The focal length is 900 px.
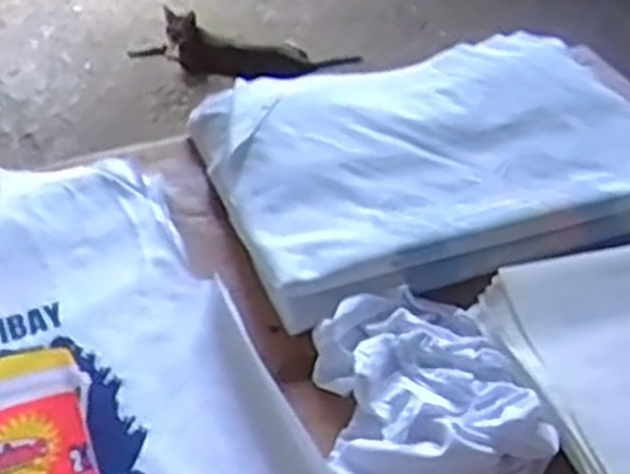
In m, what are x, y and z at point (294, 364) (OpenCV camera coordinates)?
(-0.020, 0.122, 0.859)

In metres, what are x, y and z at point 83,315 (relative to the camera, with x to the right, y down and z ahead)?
(-0.229, 0.077, 0.897)

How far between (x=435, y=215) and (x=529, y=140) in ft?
0.613

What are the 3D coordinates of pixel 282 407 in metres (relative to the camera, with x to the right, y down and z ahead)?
(-0.030, 0.153, 0.809)

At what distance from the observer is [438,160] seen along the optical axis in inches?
40.71

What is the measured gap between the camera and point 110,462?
2.545 ft

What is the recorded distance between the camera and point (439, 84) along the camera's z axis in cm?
113.5

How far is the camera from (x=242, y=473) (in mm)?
766

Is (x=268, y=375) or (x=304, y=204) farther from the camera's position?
(x=304, y=204)

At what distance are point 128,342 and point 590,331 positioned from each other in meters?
0.450

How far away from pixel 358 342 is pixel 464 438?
0.160 metres

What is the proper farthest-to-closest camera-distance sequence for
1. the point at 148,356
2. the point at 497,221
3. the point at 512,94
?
1. the point at 512,94
2. the point at 497,221
3. the point at 148,356

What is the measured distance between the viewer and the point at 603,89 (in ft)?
3.826

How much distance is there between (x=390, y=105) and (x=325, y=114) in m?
0.086

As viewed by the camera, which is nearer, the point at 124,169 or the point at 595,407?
the point at 595,407

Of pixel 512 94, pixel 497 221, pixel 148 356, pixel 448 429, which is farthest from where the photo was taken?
pixel 512 94

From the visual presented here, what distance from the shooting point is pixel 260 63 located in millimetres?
2757

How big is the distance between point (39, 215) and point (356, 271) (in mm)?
355

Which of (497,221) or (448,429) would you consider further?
(497,221)

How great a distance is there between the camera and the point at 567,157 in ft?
3.454

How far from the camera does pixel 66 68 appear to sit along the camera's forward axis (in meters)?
2.756

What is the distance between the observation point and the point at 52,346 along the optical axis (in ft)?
2.837

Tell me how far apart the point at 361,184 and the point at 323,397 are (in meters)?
0.272
